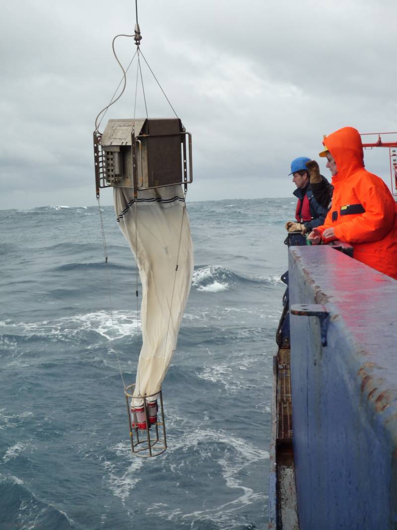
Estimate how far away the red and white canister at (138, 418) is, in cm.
717.6
